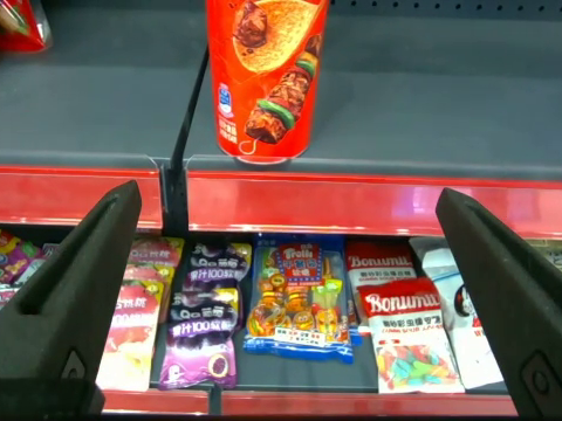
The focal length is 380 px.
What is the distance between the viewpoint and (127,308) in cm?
57.6

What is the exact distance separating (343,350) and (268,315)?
0.121 m

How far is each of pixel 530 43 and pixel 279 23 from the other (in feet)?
1.206

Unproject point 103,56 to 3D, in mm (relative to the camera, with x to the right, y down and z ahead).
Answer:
(-167, -145, 355)

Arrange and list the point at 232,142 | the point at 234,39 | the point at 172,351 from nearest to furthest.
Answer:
the point at 234,39, the point at 232,142, the point at 172,351

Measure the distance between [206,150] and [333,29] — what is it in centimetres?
25.5

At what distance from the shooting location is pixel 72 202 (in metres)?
0.253

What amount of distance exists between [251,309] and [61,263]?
52.6cm

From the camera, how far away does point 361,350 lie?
584 millimetres

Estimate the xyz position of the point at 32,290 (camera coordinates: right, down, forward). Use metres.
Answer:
(-0.053, 0.017, 0.079)

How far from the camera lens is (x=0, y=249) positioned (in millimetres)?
658

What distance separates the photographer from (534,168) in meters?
0.262

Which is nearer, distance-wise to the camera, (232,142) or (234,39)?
(234,39)

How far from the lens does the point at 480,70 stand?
372 millimetres

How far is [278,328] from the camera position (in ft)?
1.884

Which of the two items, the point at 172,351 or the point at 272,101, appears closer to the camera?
the point at 272,101

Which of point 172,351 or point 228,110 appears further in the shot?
point 172,351

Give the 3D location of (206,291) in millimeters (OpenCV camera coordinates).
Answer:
(-124, 135, 627)

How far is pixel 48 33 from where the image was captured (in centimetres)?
36.4

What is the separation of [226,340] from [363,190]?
1.326 feet

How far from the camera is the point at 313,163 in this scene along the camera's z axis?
25.3 cm

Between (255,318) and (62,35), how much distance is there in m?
0.439

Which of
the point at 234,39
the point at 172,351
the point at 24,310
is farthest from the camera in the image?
the point at 172,351
